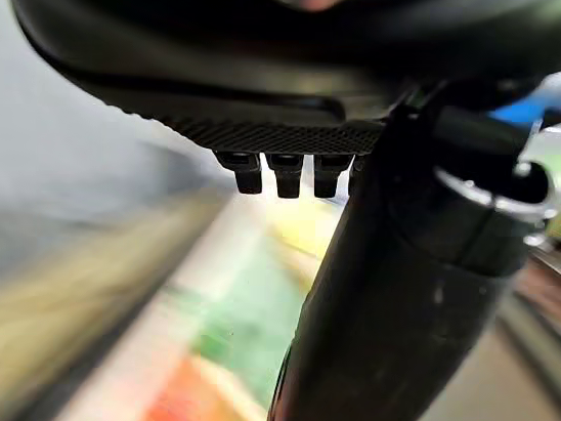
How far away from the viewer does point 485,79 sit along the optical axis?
4.6 centimetres

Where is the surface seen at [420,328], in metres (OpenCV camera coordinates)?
(0.028, 0.024, 0.058)

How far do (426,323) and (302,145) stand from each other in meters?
0.055

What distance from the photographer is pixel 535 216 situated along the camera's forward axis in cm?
4.5

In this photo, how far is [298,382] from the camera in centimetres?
8.2

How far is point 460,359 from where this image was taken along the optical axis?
0.197ft

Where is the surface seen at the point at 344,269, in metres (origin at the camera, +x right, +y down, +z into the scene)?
(0.014, 0.013, 0.064)

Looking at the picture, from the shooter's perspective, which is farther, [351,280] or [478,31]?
[351,280]

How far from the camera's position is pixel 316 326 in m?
0.073

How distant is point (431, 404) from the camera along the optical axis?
0.068 m

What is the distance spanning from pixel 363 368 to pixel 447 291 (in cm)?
2.8

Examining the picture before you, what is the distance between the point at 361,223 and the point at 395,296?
1.6 centimetres

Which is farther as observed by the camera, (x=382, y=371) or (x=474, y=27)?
(x=382, y=371)

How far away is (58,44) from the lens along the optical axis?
2.08 inches

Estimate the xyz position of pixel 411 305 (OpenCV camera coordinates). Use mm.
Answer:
(25, 18, 57)

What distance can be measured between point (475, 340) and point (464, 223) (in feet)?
0.095

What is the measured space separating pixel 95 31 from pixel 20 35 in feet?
4.098

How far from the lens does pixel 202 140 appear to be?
89 mm

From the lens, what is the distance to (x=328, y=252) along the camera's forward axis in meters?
0.071

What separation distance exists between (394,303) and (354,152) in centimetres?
4.5
